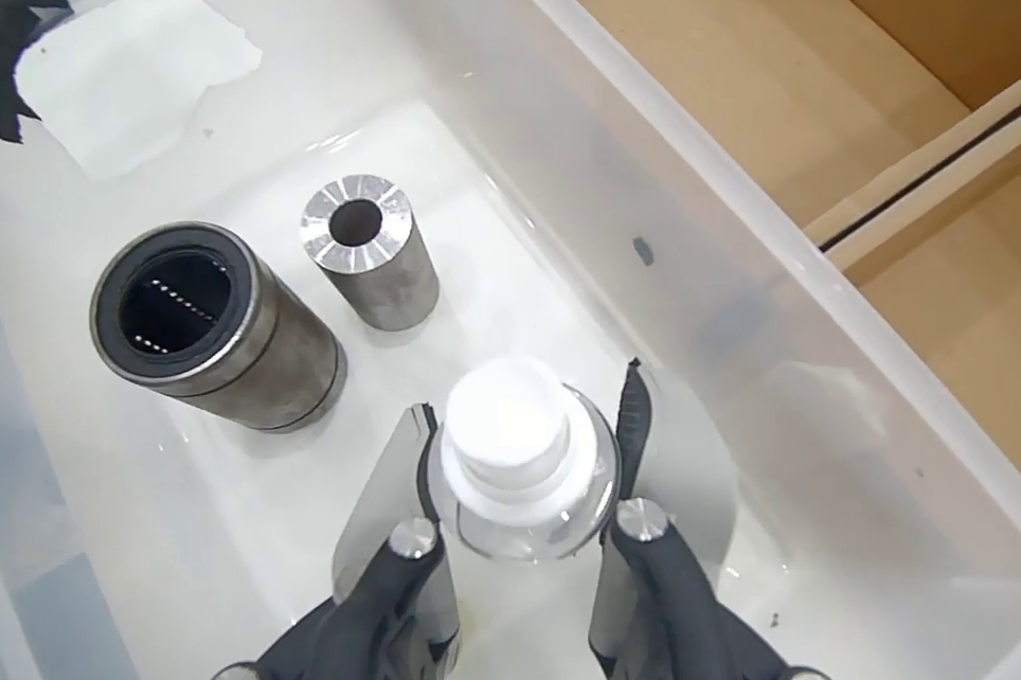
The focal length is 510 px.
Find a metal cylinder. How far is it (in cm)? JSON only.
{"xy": [193, 318], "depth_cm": 17.1}
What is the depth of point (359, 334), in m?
0.213
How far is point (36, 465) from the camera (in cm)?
19.8
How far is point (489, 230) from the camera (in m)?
0.223
